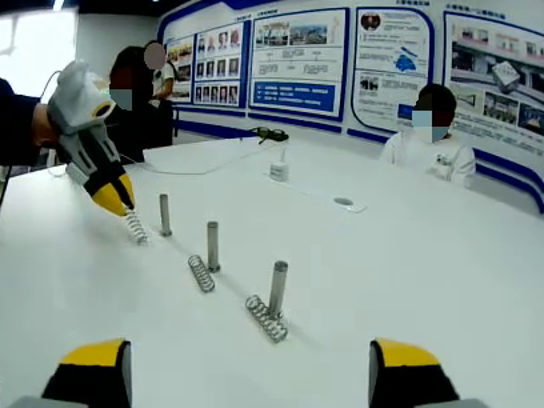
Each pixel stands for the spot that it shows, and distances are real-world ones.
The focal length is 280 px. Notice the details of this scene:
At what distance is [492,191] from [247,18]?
2920 millimetres

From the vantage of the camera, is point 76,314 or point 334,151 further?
point 334,151

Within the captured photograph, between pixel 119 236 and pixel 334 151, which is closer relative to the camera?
pixel 119 236

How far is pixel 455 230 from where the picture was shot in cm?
47.8

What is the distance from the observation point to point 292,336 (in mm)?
224

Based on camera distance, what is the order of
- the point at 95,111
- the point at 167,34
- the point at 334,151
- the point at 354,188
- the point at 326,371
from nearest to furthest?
the point at 326,371 → the point at 95,111 → the point at 354,188 → the point at 334,151 → the point at 167,34

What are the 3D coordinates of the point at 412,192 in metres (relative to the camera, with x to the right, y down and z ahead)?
(0.377, -0.032, 0.687)

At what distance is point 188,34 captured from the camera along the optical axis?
3403 millimetres

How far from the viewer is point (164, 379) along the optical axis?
0.165 metres

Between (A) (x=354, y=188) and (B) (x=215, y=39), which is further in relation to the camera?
(B) (x=215, y=39)

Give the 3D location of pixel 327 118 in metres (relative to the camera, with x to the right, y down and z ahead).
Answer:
(0.501, -0.769, 2.406)

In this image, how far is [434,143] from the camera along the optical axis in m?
1.152

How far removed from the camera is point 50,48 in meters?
2.724

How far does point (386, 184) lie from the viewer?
2.360 ft

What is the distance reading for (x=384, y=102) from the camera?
78.92 inches

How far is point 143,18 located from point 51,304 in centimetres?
524.2

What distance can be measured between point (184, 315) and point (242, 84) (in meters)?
3.104

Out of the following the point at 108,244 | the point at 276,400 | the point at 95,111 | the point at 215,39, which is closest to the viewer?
the point at 276,400

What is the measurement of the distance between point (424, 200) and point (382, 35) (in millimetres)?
1863

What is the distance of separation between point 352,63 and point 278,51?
0.832 m

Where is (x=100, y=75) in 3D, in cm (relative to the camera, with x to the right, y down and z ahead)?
(-270.3, -211.3, 356.2)

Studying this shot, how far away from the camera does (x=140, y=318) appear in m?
0.220

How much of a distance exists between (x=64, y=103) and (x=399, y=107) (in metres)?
2.192
